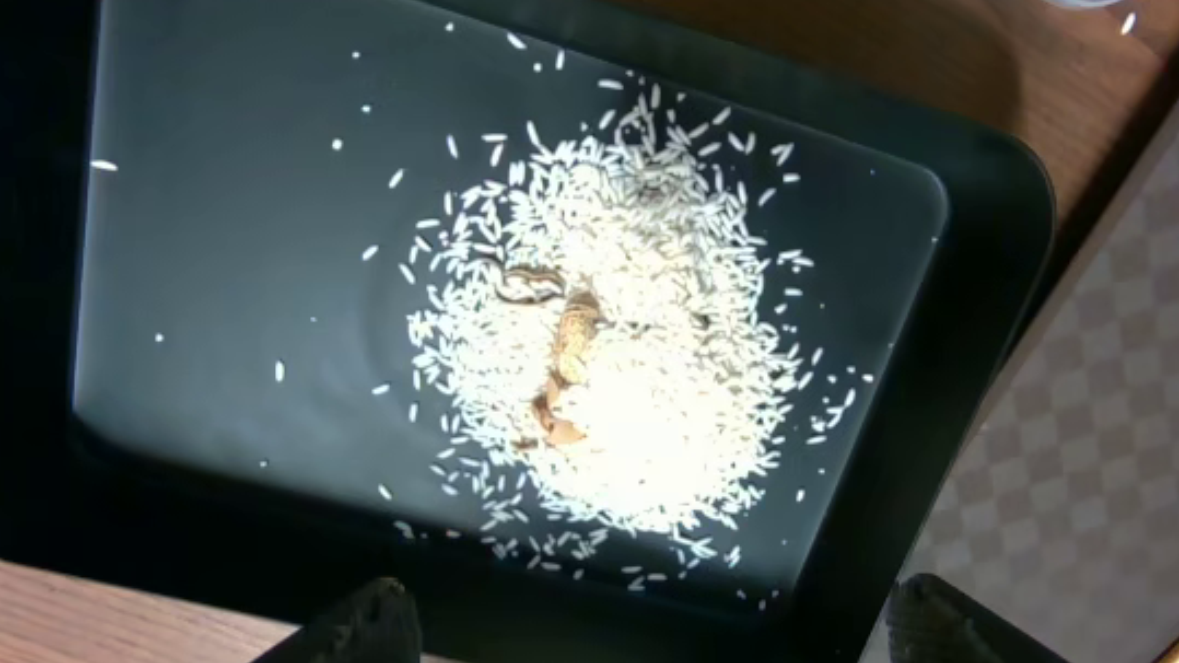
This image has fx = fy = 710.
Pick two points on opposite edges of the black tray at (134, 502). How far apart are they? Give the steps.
Real size ≈ 26.9 cm
Opposite edges: (40, 217), (967, 423)
Size in pixels = √((967 - 40)² + (423 - 217)²) = 950 px
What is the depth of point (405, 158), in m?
0.205
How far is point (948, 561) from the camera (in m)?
0.253
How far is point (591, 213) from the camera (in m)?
0.209
